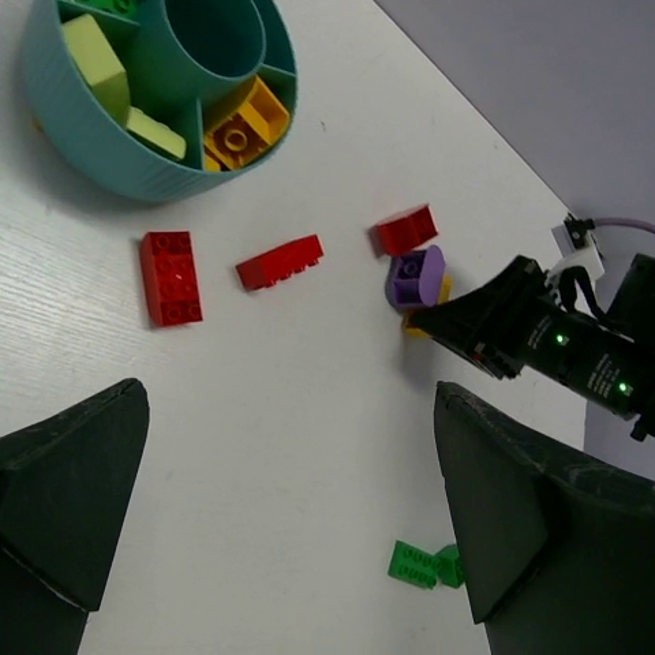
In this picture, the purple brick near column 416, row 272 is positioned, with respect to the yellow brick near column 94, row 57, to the right.
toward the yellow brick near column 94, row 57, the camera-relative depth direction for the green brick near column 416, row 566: closer
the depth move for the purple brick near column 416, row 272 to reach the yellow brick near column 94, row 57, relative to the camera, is closer
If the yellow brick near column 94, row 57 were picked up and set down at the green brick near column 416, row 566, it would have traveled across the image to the right.
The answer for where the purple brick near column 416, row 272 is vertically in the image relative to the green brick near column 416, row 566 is up.
